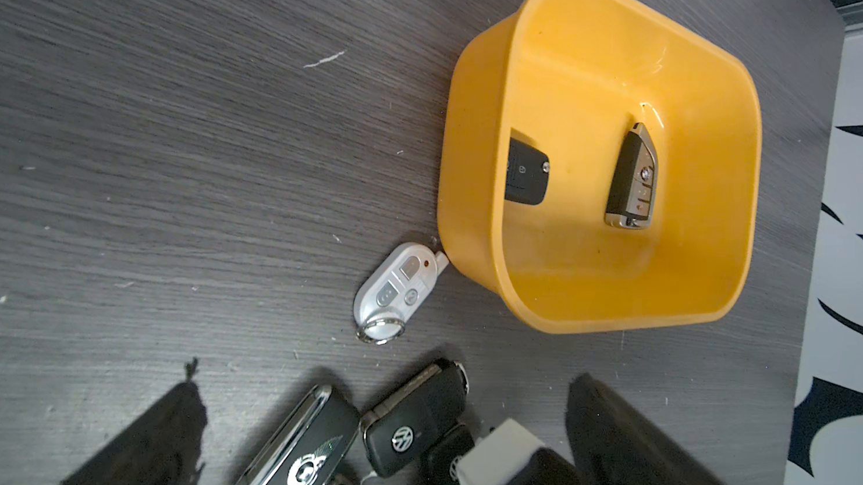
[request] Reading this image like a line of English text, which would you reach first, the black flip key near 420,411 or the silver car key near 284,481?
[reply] The silver car key
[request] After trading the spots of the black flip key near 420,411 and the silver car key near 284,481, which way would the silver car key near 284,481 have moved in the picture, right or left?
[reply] Right
